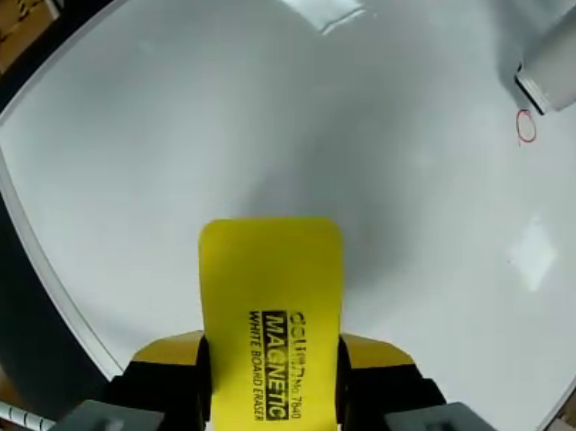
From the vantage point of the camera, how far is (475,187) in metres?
0.176

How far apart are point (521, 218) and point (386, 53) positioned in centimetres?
15.8

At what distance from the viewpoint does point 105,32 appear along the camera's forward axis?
0.583 ft

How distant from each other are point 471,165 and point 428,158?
0.036 meters

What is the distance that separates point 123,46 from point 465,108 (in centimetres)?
26.1

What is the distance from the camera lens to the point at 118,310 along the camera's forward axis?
163mm

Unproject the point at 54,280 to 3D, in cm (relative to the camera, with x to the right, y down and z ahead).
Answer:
(-16.5, 4.8, 16.2)

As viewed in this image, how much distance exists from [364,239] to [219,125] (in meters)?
0.110

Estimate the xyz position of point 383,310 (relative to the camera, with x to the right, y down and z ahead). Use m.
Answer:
(0.058, 0.057, 0.168)

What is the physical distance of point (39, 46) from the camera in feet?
0.579

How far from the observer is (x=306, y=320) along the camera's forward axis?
9.3 centimetres

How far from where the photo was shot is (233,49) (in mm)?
178

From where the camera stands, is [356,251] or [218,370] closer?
[218,370]

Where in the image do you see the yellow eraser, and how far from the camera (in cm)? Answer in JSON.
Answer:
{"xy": [270, 359], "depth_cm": 9.2}

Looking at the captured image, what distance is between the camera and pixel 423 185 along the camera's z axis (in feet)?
0.574

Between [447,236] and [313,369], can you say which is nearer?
[313,369]

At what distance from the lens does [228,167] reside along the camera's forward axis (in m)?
0.172

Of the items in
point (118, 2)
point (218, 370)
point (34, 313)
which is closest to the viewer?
point (218, 370)
